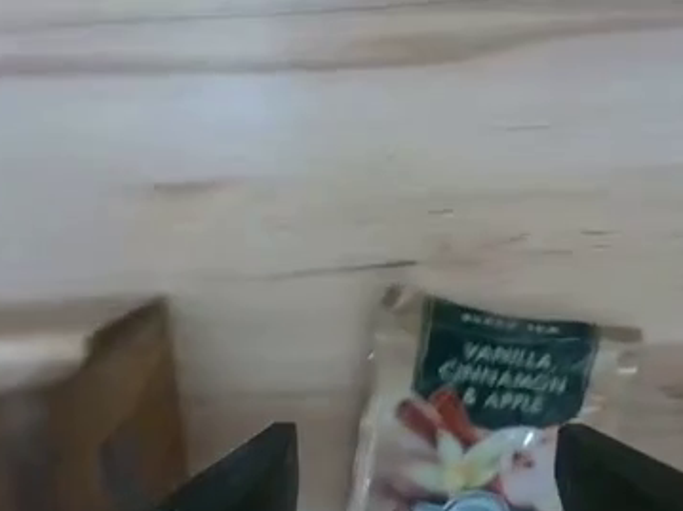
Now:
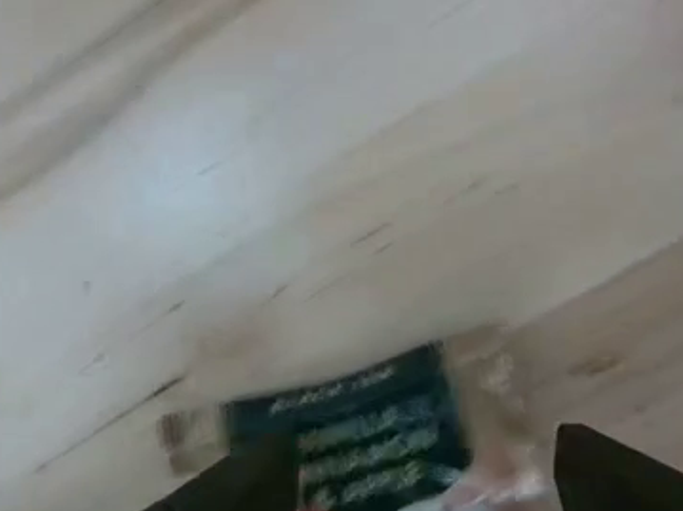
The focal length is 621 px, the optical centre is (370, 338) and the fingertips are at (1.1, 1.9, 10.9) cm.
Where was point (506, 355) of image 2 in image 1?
[635, 357]
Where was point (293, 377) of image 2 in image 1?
[491, 302]
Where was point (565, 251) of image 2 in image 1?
out of view
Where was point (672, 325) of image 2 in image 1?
out of view
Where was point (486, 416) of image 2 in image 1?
[602, 391]
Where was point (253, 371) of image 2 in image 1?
[466, 284]
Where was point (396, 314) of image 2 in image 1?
[586, 292]
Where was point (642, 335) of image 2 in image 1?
out of view
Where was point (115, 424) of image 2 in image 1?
[347, 272]
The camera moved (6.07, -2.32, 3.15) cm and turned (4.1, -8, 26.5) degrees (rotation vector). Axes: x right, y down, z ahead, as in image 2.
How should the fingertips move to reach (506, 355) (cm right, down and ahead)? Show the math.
Same point in image 1: (635, 357)
Lens distortion: small
Corrected for the turn = (635, 357) rotated by (-4.1, 8, -26.5) degrees = (730, 253)
Parallax in x = 730 - 506 = 224 px
Pixels from centre = 730 - 370 = 360 px
Depth = (focal length * move right - pixels from centre * move ahead) / parallax = (621 * 6.07 - 360 * 3.15) / 224 = (3769.47 - 1134) / 224 = 2635.47 / 224 = 11.8 cm
Right of the camera = (x - centre x) * depth / focal length = (506 - 370) * 11.8 / 621 = 2.6 cm
Down from the camera = (y - centre y) * depth / focal length = (355 - 338) * 11.8 / 621 = 0.3 cm
Offset = (right, down, depth) - fingertips = (2.6, 0.3, 11.8) - (1.1, 1.9, 10.9) = (1.5, -1.6, 0.9) cm
If I closed now, would that point be between the fingertips? maybe
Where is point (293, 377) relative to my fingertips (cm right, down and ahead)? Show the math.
Same point in image 1: (491, 302)
Lens distortion: small
Corrected for the turn = (491, 302) rotated by (-4.1, 8, -26.5) degrees = (560, 273)
Parallax in x = 560 - 293 = 267 px
Pixels from centre = 560 - 370 = 190 px
Depth = (focal length * move right - pixels from centre * move ahead) / parallax = (621 * 6.07 - 190 * 3.15) / 267 = (3769.47 - 598.5) / 267 = 3170.97 / 267 = 11.9 cm
Right of the camera = (x - centre x) * depth / focal length = (293 - 370) * 11.9 / 621 = -1.5 cm
Down from the camera = (y - centre y) * depth / focal length = (377 - 338) * 11.9 / 621 = 0.7 cm
Offset = (right, down, depth) - fingertips = (-1.5, 0.7, 11.9) - (1.1, 1.9, 10.9) = (-2.6, -1.2, 1.0) cm
If I closed now, would that point be between the fingertips? maybe
